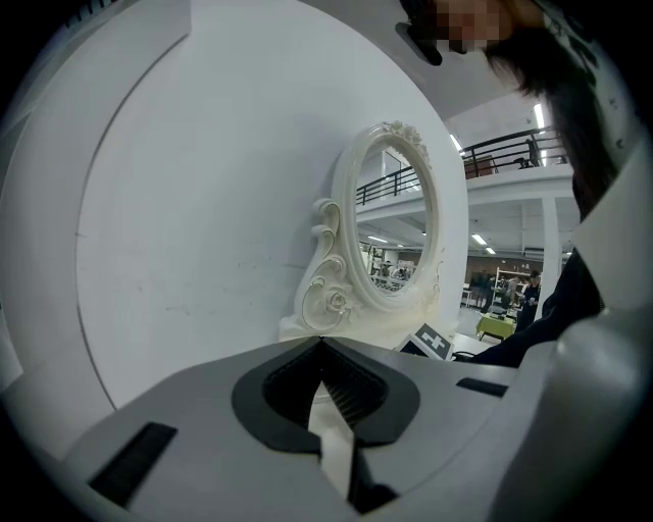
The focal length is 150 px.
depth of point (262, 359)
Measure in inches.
About 2.7 in from the camera.
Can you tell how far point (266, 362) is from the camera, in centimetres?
6.6 cm, roughly.
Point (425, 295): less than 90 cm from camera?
Yes
